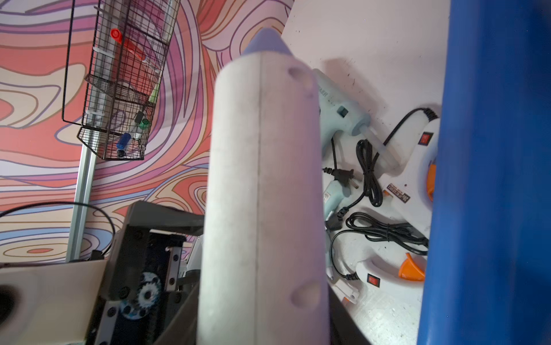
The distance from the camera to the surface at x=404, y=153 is 26.5 centimeters.
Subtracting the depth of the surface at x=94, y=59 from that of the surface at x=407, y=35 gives -13.1 centimeters.
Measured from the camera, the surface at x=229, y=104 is 7.3 centimeters away.
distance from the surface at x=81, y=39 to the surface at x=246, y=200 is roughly 58.0 centimeters
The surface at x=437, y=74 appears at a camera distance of 25.0 centimeters.
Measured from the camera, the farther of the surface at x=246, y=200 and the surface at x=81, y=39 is the surface at x=81, y=39.
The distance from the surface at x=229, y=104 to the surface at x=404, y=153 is 28.0 centimeters.
